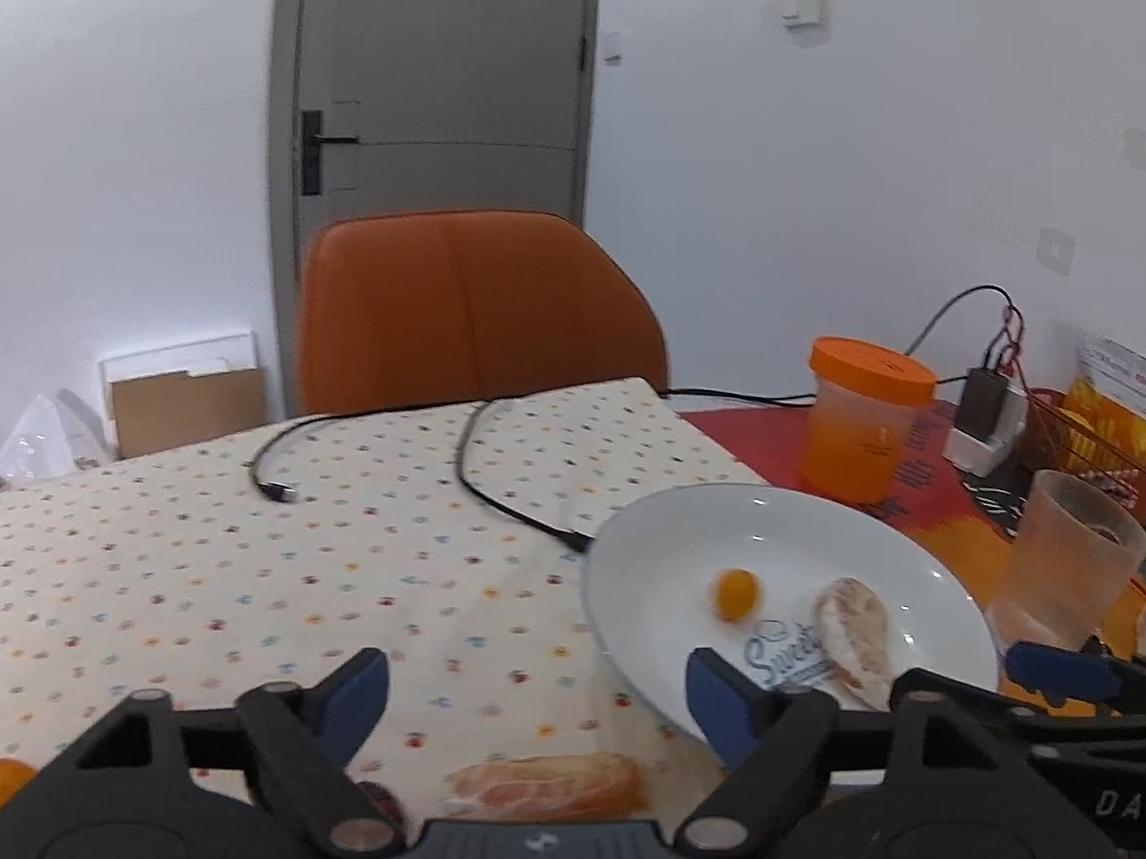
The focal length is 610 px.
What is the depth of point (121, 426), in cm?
134.1
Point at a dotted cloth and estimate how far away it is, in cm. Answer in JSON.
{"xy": [57, 597], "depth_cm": 26.9}
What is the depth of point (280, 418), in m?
1.60
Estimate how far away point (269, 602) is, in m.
0.29
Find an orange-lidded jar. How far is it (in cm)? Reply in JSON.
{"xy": [872, 389], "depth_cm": 36.6}
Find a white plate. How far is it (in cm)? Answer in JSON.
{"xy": [656, 561], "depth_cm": 30.3}
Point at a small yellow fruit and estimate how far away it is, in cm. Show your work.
Pixel: (737, 590)
Opposite edges: (737, 569), (737, 621)
Size in the image = 621 − 569 = 52 px
True size ≈ 2.6 cm
Depth = focal length × true size / size in the image = 610 × 2.6 / 52 = 30.5 cm
